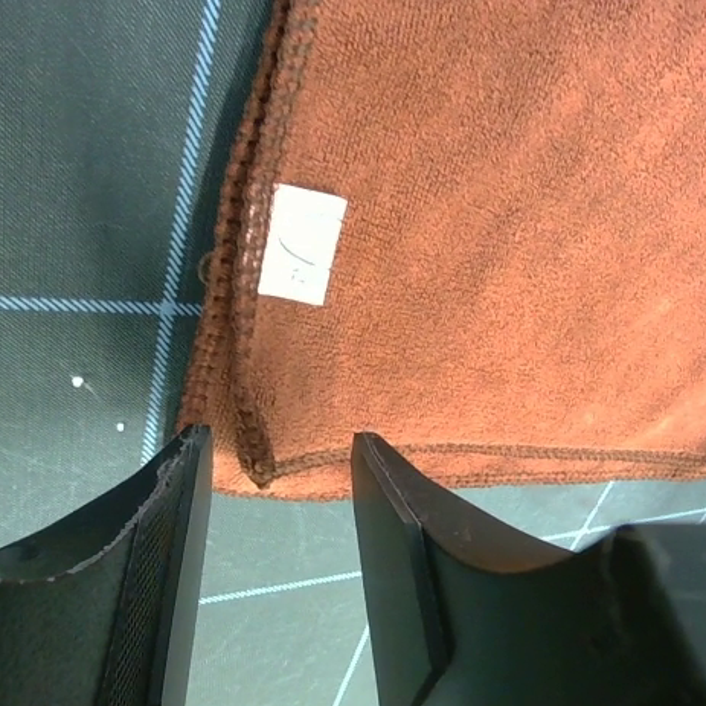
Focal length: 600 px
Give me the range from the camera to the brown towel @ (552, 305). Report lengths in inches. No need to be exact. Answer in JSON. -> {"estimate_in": 7}
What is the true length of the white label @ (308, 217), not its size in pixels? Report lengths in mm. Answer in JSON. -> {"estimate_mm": 27}
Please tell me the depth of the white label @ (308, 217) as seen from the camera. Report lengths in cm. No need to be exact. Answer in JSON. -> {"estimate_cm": 14}
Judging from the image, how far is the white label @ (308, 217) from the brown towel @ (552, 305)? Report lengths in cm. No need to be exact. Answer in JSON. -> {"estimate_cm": 9}
